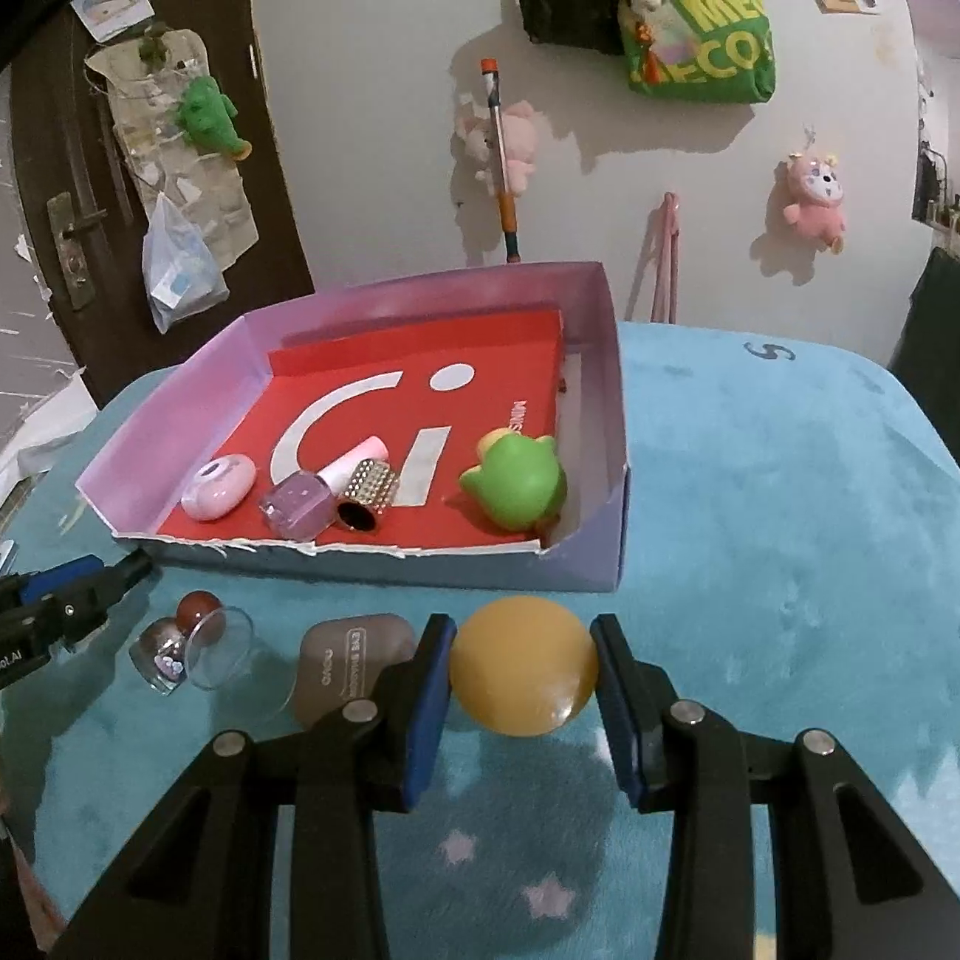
Judged by distance to the camera, the orange disc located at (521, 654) versus the box located at (140, 475) is closer.
the depth move for the orange disc to reach the green toy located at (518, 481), relative to the camera, is farther
Since the box located at (140, 475) won't move, the green toy must go to the left in the image to meet it.
